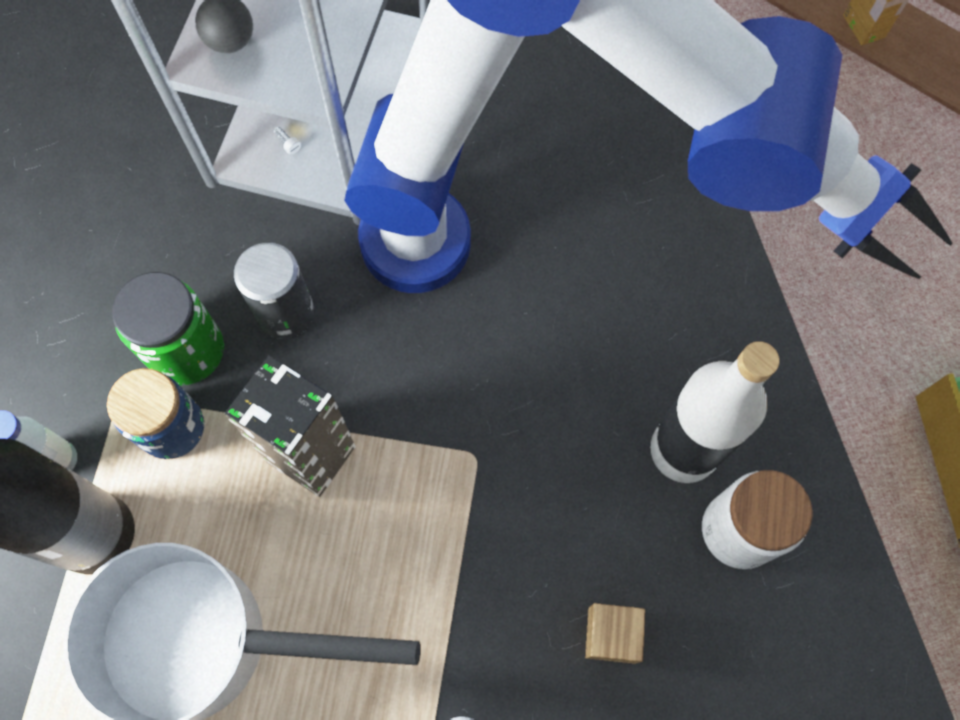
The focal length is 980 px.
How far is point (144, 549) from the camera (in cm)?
95.0
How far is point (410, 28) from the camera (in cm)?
124.6
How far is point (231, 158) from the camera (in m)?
1.181
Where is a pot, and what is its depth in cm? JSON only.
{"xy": [183, 637], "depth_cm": 100.6}
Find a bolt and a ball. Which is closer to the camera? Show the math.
Bolt: at (289, 142), depth: about 116.8 cm
Ball: at (224, 25), depth: about 95.4 cm
Compare the depths: 95.4 < 116.8
Closer: ball
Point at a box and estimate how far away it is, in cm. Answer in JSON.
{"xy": [292, 425], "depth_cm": 88.7}
